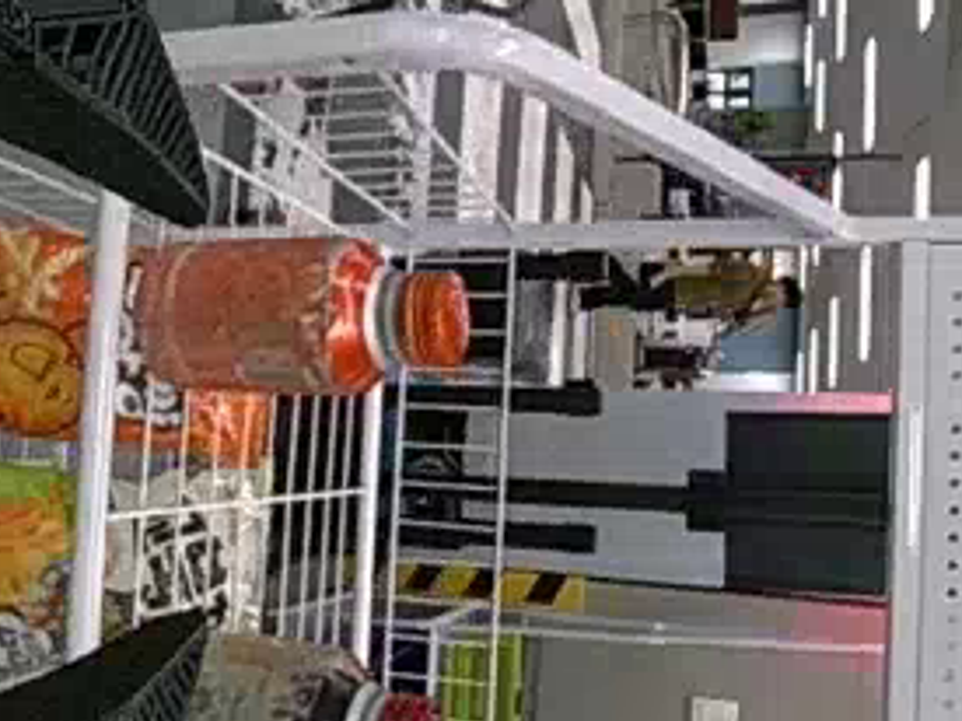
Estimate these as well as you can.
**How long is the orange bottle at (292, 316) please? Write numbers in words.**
thirteen centimetres

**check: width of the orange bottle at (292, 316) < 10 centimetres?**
yep

